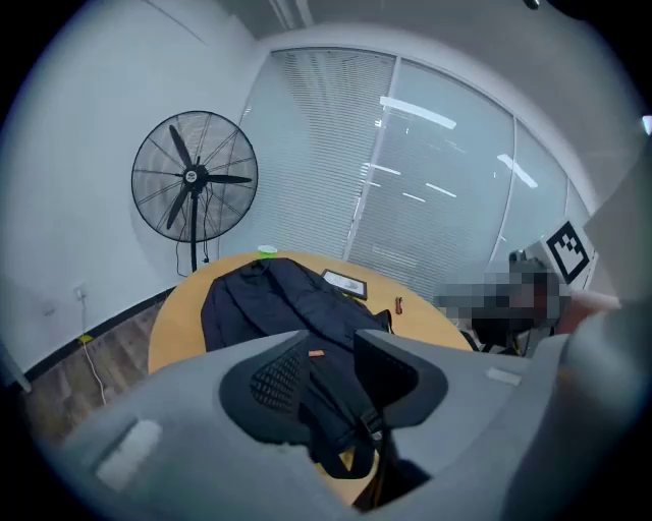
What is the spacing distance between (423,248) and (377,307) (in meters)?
0.644

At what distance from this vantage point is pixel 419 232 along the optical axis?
89.6cm

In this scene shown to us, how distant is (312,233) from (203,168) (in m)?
0.790

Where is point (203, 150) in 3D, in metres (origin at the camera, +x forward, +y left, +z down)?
(0.621, 0.708, -0.616)

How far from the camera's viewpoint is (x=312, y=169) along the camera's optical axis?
91.1 centimetres

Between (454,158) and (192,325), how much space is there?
56.89 inches

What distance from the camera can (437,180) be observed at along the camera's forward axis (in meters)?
0.794

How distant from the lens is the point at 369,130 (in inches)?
31.04

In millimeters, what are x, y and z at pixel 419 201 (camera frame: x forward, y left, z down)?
(851, -571, -353)

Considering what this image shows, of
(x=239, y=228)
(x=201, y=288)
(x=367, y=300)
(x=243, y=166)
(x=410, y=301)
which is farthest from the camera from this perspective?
(x=239, y=228)

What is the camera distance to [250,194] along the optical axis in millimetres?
859

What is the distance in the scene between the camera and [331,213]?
96.3 cm

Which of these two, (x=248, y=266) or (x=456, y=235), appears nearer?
(x=248, y=266)

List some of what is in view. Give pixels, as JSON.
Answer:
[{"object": "buckle", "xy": [372, 420]}]

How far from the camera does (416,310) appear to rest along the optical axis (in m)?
0.572

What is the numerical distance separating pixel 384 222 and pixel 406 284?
45.7 centimetres

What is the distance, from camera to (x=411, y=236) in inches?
35.94

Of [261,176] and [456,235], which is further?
[261,176]
